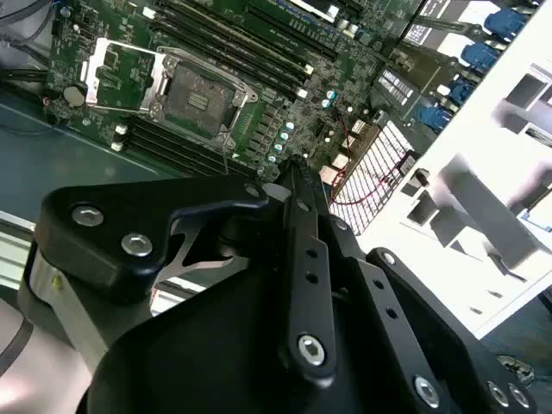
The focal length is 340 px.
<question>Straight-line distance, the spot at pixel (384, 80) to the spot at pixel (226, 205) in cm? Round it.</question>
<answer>~25 cm</answer>
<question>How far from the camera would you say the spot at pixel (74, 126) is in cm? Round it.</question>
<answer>I'd say 36 cm.</answer>
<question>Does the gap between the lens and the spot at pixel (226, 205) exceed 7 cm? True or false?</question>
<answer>True</answer>
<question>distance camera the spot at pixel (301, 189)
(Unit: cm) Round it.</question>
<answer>Around 14 cm.</answer>
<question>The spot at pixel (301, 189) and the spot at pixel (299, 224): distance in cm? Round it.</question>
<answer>Just about 4 cm.</answer>
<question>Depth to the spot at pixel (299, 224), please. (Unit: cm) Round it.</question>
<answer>It's 11 cm away.</answer>
